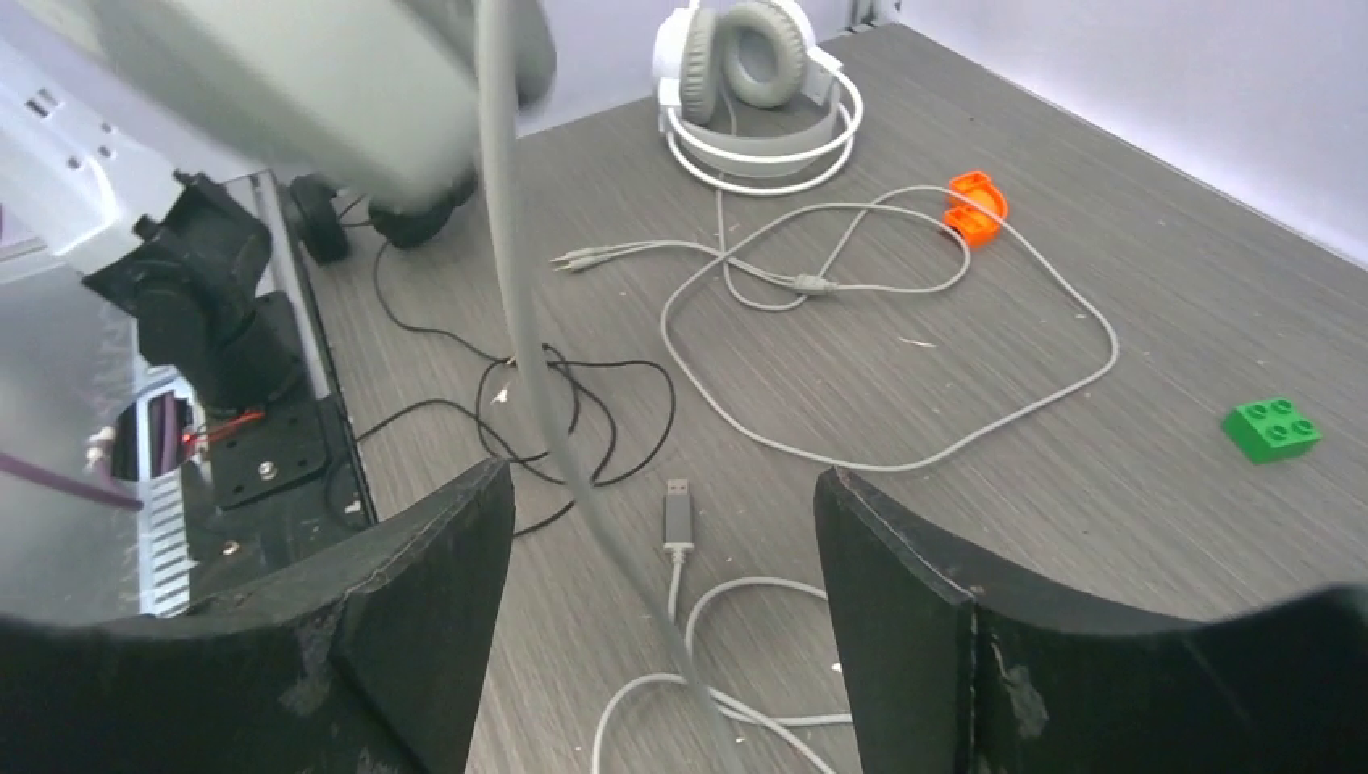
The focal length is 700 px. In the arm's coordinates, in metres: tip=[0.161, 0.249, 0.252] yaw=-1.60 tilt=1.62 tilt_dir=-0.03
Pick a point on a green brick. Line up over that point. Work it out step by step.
Green brick: at (1265, 426)
Where the gripper would land: below the image
Offset right in the image ≈ 0.344 m
Offset up in the image ≈ 0.176 m
Image right, in the arm's axes = (cos(yaw), sin(yaw)) = (cos(-1.60), sin(-1.60)) = (-0.029, -1.000)
Image up, in the arm's axes = (-sin(yaw), cos(yaw)) = (1.000, -0.029)
Move = offset right × image right + offset up × image up = 0.344 × (-0.029, -1.000) + 0.176 × (1.000, -0.029) = (0.166, -0.349) m
Goal = tip + move = (0.161, 0.249) + (0.166, -0.349) = (0.327, -0.100) m
Length of the move = √(0.166² + (-0.349)²) = 0.386 m
Lined up already (within 0.02 m)? 0.386 ≥ 0.02, so no
